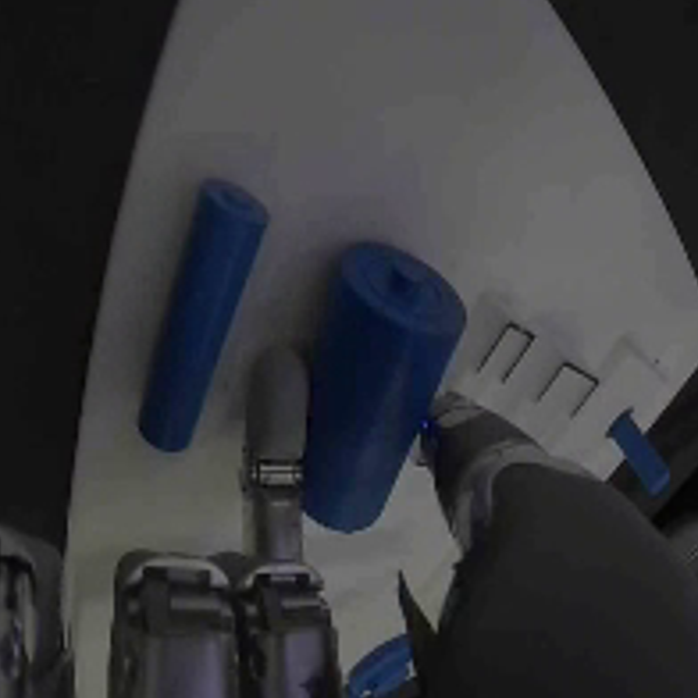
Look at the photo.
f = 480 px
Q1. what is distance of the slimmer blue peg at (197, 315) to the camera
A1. Roughly 9.2 cm from the viewpoint.

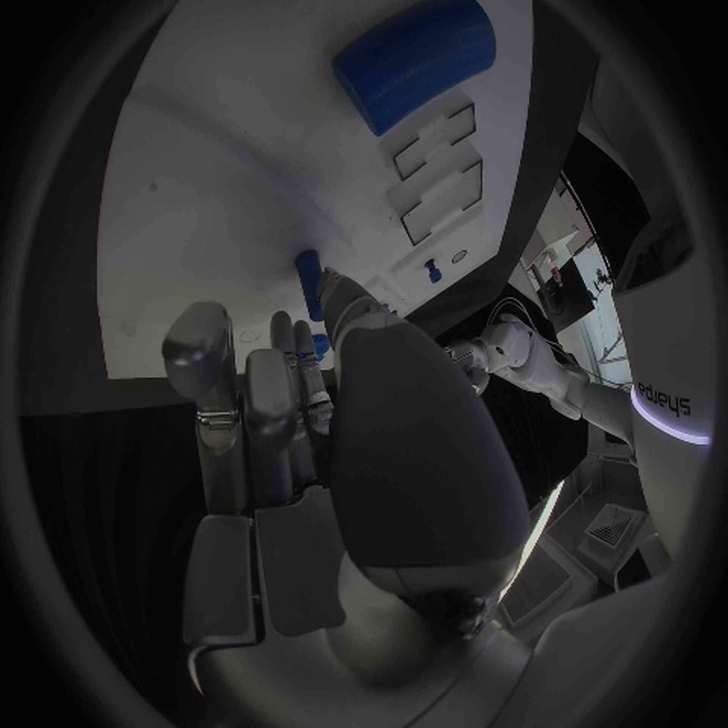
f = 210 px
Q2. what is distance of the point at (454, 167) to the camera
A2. Roughly 9.7 cm from the viewpoint.

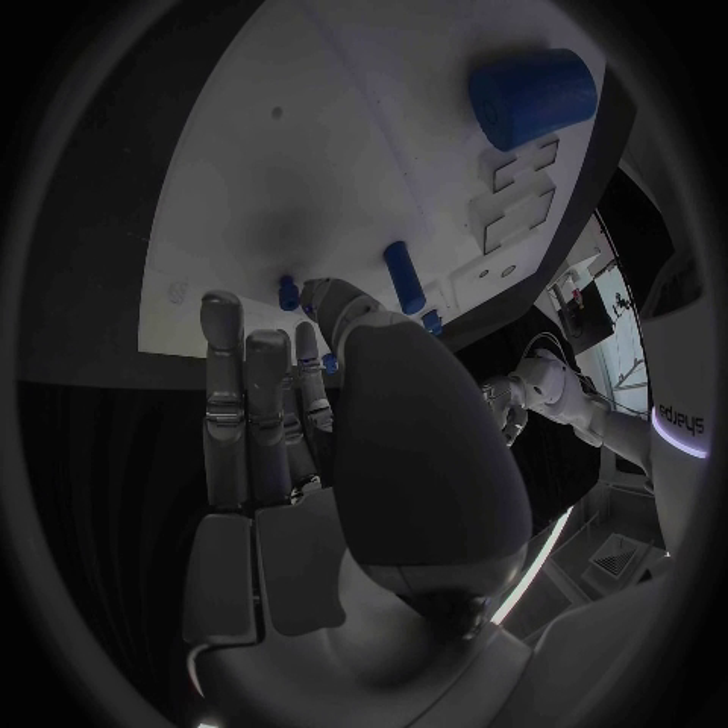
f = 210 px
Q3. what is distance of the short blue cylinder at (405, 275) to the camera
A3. Roughly 11.7 cm from the viewpoint.

